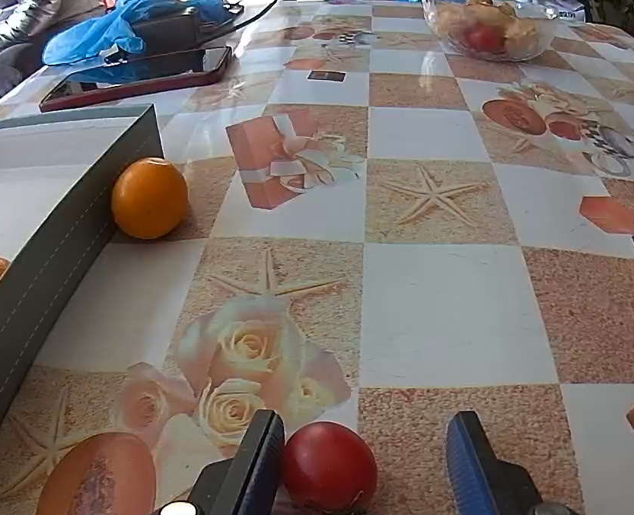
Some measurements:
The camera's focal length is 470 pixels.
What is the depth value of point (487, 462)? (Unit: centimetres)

8.4 cm

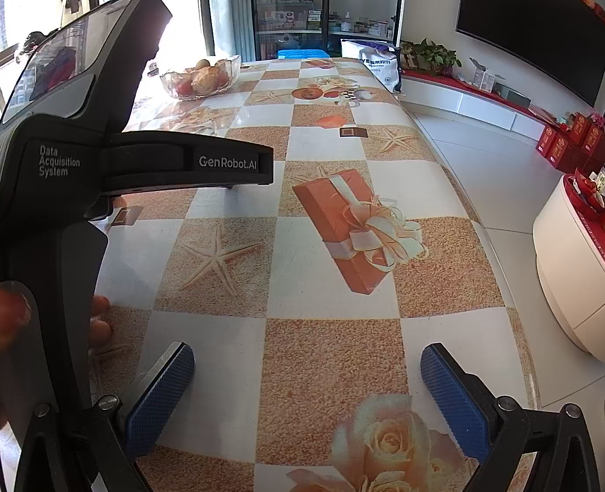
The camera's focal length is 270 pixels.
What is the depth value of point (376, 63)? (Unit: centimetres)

128.3 cm

